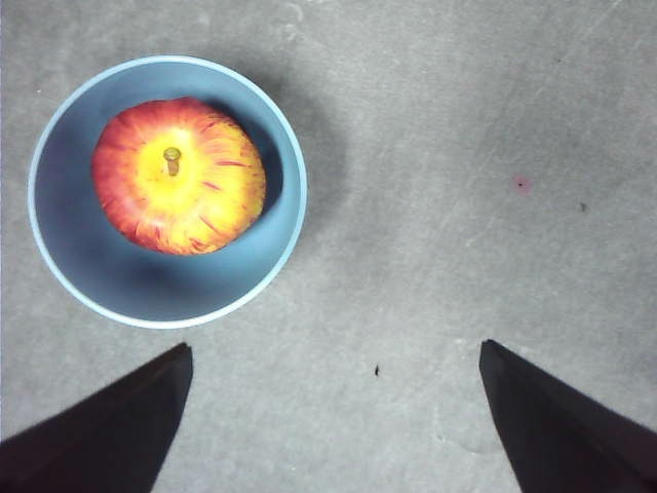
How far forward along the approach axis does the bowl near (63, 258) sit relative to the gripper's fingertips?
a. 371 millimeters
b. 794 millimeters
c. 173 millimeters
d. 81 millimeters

d. 81 millimeters

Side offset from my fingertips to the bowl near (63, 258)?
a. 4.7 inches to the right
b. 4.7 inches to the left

b. 4.7 inches to the left

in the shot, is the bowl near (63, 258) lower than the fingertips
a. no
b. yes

a. no

